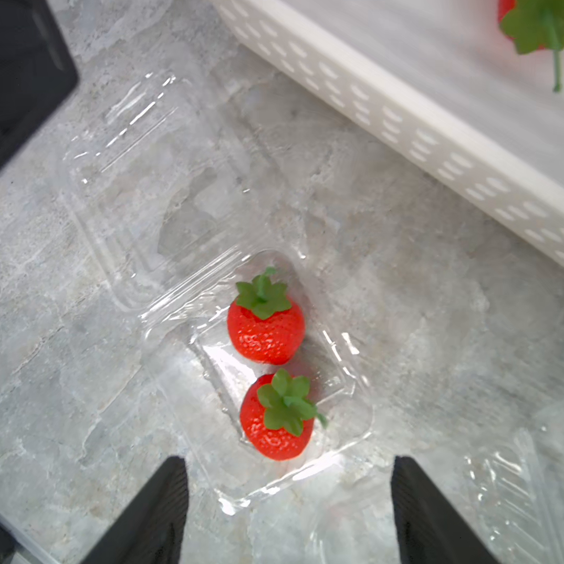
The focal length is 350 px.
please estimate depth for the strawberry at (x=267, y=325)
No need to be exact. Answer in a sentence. The range from the camera to the strawberry at (x=267, y=325) is 18 centimetres.
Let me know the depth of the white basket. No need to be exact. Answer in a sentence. In camera coordinates, the white basket has a depth of 17 centimetres.
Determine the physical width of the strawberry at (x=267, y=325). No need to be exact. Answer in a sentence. Width-wise, the strawberry at (x=267, y=325) comes in at 4 centimetres.
